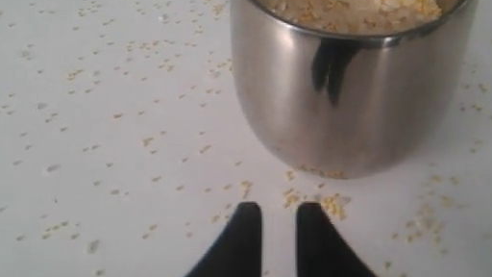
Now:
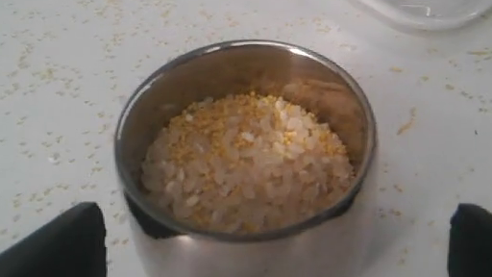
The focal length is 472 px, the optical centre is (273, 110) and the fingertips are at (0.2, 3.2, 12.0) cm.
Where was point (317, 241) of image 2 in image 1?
[400, 63]
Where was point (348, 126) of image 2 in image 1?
out of view
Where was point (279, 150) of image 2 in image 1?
[375, 1]
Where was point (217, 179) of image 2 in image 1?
[315, 14]
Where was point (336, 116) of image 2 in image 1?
out of view
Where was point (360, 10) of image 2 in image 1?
out of view
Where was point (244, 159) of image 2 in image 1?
[341, 3]
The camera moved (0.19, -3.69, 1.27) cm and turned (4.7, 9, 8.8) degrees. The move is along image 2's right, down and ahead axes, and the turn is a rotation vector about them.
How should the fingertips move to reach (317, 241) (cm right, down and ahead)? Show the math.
Match in image 1: (400, 63)
Lens distortion: small
Without the rotation = (400, 63) rotated by (-4.7, -9, -8.8) degrees = (317, 90)
Shift in y = 90 - 241 = -151 px
Pixels from centre = 90 - 110 = -20 px
Depth = (focal length * move down - pixels from centre * move ahead) / shift = (472 * (-3.69) - (-20) * 1.27) / (-151) = (-1741.68 - (-25.4)) / (-151) = -1716.28 / (-151) = 11.4 cm
Right of the camera = (x - centre x) * depth / focal length = (317 - 273) * 11.4 / 472 = 1.1 cm
Down from the camera = (y - centre y) * depth / focal length = (241 - 110) * 11.4 / 472 = 3.2 cm
Offset = (right, down, depth) - fingertips = (1.1, 3.2, 11.4) - (0.2, 3.2, 12.0) = (0.9, 0.0, -0.6) cm
Between the fingers? yes
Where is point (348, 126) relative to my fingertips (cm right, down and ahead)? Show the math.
Match in image 1: out of view, so can't triangulate
Depth by eye ≈ 14.8 cm
Right of the camera = (x - centre x) * depth / focal length = (348 - 273) * 14.8 / 472 = 2.4 cm
Down from the camera = (y - centre y) * depth / focal length = (126 - 110) * 14.8 / 472 = 0.5 cm
Offset = (right, down, depth) - fingertips = (2.4, 0.5, 14.8) - (0.2, 3.2, 12.0) = (2.2, -2.7, 2.8) cm
Between the fingers? no
